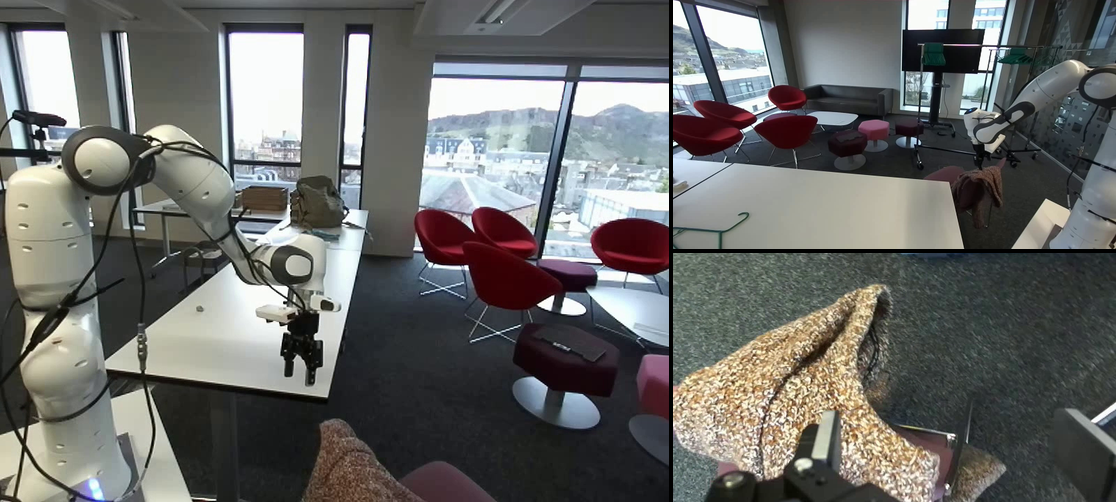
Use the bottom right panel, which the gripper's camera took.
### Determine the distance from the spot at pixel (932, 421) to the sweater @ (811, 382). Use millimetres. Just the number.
818

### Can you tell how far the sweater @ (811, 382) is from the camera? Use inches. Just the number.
13.7

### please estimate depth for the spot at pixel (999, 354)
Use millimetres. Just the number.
1086

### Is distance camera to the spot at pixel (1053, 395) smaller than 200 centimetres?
Yes

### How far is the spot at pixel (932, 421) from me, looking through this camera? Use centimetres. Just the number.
114.0

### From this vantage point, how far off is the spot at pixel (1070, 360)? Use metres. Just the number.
1.048

